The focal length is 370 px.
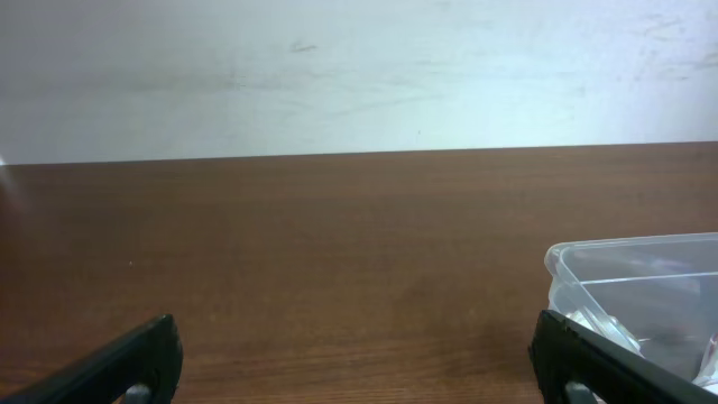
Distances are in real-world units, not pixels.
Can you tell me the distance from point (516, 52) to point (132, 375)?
0.622 meters

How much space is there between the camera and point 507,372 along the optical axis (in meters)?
0.270

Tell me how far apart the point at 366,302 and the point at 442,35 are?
0.419 m

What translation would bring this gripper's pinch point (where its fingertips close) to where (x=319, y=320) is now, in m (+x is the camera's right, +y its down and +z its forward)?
(-0.035, 0.067, 0.219)

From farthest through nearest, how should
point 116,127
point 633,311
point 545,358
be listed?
point 116,127 > point 633,311 > point 545,358

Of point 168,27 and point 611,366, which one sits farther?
point 168,27

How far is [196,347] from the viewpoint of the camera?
291 millimetres

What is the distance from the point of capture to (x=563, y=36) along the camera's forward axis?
0.546m

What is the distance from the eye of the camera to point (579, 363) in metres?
0.076

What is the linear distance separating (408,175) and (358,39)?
8.56 inches

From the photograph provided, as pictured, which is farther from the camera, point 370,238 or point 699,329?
point 370,238

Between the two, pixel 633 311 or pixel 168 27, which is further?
pixel 168 27

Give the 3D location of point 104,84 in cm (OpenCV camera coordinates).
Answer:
(-39.9, -18.5, 56.2)

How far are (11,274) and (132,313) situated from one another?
163mm

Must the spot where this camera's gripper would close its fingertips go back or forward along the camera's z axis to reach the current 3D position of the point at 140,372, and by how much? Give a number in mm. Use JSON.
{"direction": "back", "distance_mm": 17}

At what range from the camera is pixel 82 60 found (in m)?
0.545

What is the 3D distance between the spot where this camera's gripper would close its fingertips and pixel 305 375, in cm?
20.2

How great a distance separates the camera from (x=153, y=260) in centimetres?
38.6

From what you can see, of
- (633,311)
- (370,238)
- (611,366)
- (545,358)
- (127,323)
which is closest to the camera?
(611,366)

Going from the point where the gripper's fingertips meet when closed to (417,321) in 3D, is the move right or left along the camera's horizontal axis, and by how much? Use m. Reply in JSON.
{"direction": "right", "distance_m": 0.050}

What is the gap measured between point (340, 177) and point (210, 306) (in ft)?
0.916

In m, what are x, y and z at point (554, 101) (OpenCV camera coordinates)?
(0.319, -0.167, 0.595)

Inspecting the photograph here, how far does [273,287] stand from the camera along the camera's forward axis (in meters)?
0.349

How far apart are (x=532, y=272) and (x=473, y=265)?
5.7 cm

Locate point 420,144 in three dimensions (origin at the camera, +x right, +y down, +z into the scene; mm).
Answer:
(102, -101, 625)

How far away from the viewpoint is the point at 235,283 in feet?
1.167

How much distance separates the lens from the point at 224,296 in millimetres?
339
